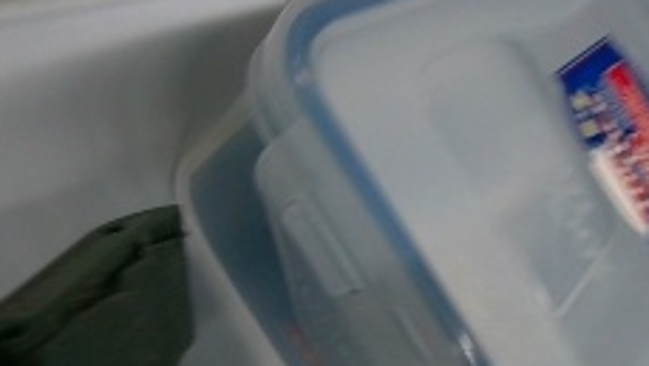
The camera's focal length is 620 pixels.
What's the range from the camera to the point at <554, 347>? About 0.12 metres.
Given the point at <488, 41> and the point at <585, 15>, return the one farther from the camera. The point at <585, 15>.
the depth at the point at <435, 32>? About 0.13 metres.
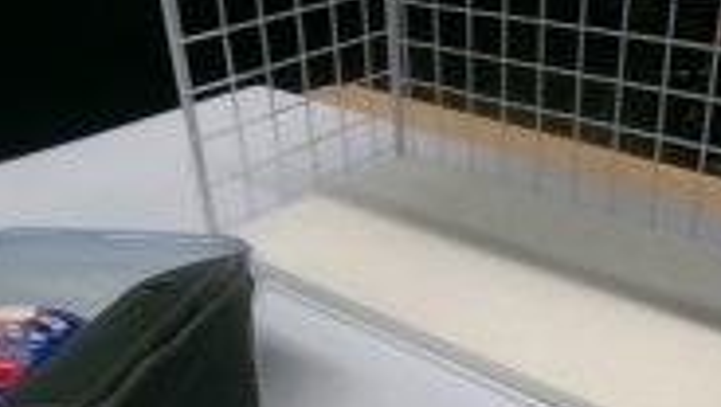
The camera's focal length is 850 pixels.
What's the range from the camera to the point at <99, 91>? About 0.90 metres.
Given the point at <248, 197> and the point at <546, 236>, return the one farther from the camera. The point at <248, 197>.
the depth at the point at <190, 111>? About 0.46 metres.
